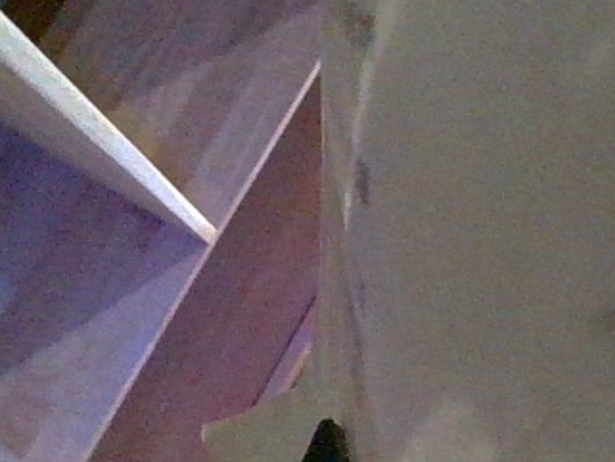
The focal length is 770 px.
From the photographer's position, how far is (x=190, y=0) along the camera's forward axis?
0.855 m

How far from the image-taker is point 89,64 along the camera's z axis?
2.793ft

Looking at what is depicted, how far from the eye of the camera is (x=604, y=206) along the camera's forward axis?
0.062 meters

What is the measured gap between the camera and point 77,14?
34.18 inches

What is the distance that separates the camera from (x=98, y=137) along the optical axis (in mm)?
477

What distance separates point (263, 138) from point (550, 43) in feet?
2.471

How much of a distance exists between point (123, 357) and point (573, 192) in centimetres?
73.6

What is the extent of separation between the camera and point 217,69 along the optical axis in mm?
832

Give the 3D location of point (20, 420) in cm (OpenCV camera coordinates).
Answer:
(-28.7, 19.0, 74.9)

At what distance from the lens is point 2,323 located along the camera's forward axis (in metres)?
0.773

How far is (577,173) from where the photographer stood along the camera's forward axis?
0.208 feet

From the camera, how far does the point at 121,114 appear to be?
0.833 meters

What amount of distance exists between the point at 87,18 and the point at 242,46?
7.16 inches

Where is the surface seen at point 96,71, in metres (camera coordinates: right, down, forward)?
(-0.230, -0.172, 0.848)

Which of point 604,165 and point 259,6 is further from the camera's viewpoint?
point 259,6

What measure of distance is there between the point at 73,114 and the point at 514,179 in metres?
0.404

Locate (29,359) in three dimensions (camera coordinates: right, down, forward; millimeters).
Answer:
(-281, 130, 763)

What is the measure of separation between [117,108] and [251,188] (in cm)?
16.9

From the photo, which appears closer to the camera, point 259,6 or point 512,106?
point 512,106
